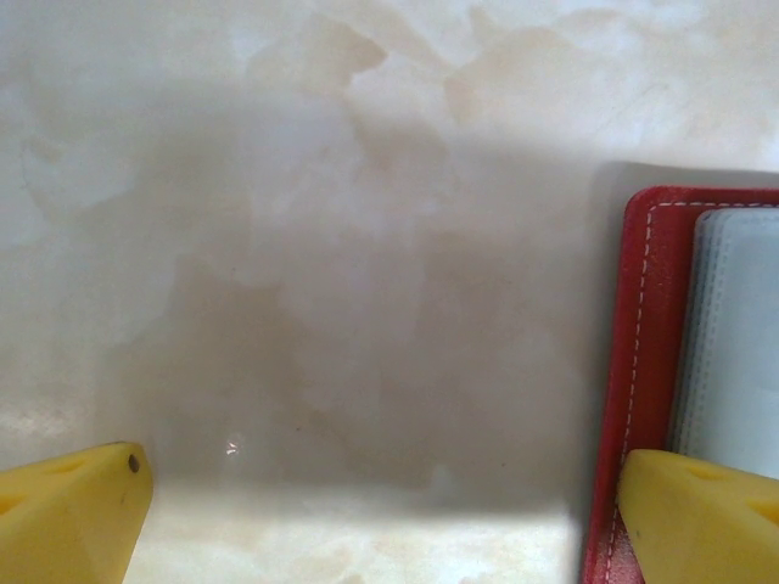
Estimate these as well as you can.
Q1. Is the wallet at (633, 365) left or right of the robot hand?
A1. Right.

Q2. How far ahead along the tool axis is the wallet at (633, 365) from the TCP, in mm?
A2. 8 mm.

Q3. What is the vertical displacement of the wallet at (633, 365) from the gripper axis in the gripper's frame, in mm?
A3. 19 mm up.

